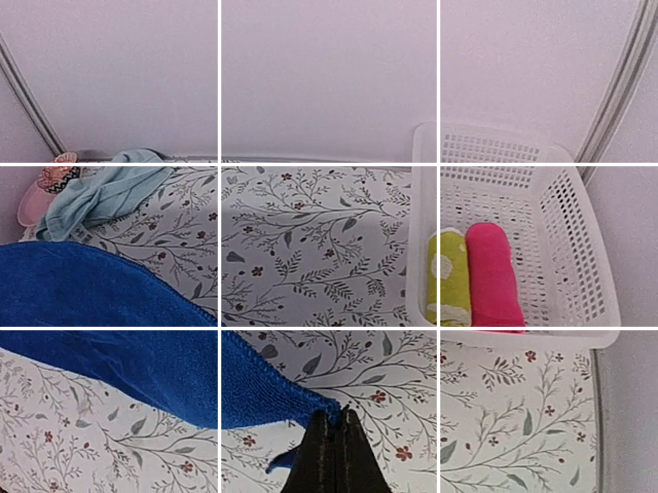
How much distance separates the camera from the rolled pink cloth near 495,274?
around 0.393 metres
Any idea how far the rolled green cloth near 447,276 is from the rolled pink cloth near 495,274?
around 0.060 metres
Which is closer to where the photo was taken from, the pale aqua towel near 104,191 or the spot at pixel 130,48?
the spot at pixel 130,48
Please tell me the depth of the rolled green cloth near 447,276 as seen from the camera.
around 0.401 metres
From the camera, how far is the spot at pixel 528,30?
around 0.365 metres
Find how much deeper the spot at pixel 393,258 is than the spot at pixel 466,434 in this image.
around 0.150 metres
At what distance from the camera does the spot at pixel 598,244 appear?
around 0.360 metres
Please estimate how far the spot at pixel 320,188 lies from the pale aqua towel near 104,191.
around 0.427 metres
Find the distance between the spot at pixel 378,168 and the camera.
around 0.605 metres
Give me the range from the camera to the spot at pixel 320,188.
around 0.585 metres
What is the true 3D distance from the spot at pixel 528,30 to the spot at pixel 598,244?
around 0.304 metres
